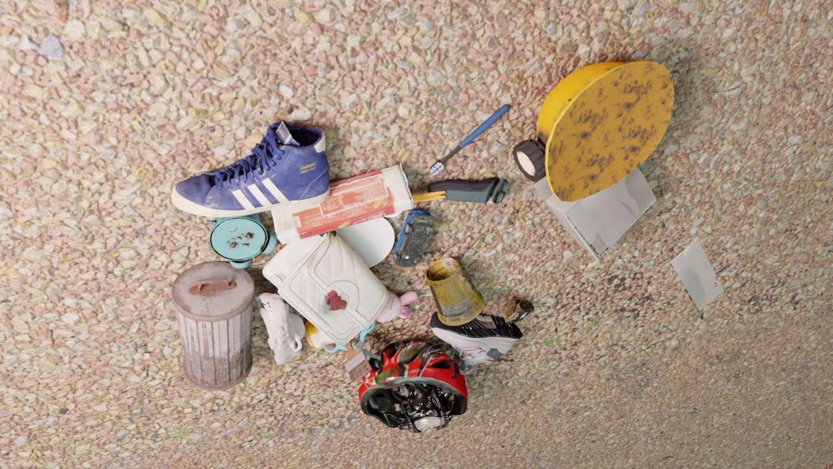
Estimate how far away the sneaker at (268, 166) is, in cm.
86.9
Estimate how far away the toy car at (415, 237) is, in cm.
107.6
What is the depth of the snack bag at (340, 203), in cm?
96.5
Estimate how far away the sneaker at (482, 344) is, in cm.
128.2
